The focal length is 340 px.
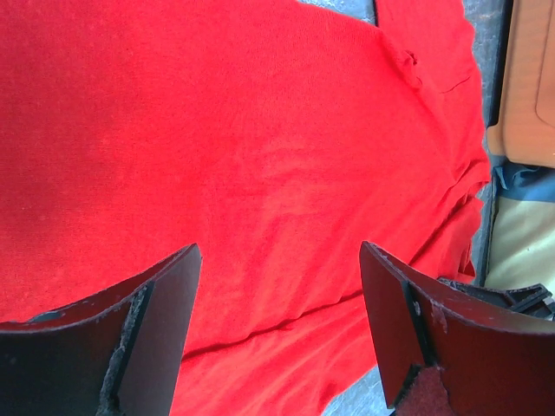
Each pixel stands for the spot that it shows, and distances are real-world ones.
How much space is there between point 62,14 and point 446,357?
0.196 metres

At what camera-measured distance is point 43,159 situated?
15.6 centimetres

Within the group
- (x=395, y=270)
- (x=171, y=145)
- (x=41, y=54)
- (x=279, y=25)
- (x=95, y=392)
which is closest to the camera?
(x=95, y=392)

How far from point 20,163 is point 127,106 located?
5.5 centimetres

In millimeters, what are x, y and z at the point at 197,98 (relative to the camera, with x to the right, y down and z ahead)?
(-50, -66, 200)

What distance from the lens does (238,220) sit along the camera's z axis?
0.236m

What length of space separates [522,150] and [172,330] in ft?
1.874

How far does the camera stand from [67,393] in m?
0.062

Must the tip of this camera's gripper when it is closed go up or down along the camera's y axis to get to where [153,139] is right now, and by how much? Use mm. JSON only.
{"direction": "up", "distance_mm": 57}

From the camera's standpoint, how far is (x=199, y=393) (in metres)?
0.236

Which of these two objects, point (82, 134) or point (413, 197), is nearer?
point (82, 134)

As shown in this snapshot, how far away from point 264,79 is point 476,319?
0.202 m

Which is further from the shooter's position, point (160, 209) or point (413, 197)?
point (413, 197)

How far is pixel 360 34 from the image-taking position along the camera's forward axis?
28.0cm

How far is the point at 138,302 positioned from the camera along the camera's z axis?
87 mm

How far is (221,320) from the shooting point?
24.0cm

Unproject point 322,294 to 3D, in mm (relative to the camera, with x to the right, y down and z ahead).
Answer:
(36, 77, 309)

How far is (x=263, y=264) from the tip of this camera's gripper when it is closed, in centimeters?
11.1

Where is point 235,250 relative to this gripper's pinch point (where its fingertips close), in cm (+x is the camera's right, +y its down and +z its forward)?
(-3.1, 1.0, 8.9)

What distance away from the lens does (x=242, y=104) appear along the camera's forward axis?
22.1 centimetres

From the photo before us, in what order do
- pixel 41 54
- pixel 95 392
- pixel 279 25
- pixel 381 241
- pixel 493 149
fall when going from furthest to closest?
1. pixel 493 149
2. pixel 381 241
3. pixel 279 25
4. pixel 41 54
5. pixel 95 392

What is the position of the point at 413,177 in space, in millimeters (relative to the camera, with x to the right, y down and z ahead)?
(145, -36, 376)

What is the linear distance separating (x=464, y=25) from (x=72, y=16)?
0.417 m

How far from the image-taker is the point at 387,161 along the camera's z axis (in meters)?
0.340

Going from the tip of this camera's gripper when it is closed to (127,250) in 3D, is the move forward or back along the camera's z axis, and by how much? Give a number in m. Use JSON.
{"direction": "forward", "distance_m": 0.040}

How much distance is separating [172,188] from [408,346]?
0.155 metres

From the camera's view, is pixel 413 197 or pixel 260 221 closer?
pixel 260 221
